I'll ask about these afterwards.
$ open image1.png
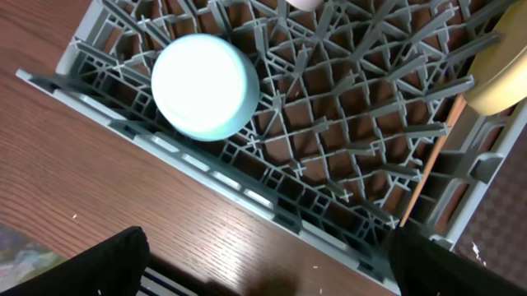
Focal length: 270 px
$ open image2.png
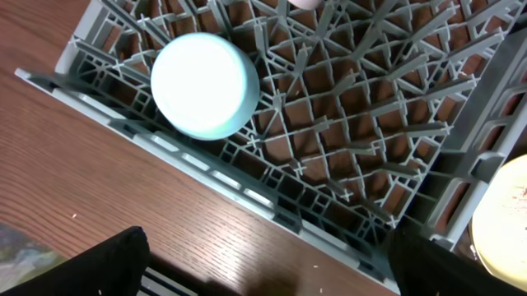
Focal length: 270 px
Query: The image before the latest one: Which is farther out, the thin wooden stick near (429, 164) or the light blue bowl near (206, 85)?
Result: the thin wooden stick
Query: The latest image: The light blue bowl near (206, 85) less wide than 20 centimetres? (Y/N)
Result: Y
